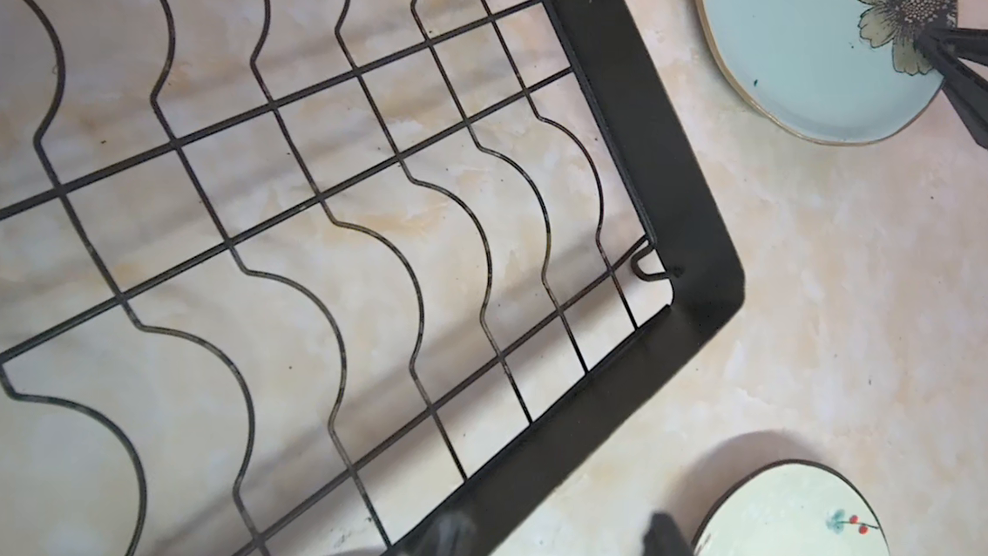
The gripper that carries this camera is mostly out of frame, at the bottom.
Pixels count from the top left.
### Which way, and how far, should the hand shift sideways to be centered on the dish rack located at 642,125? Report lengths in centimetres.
right by 4.1 centimeters

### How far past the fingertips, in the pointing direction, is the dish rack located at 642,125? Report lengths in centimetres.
about 20.1 centimeters

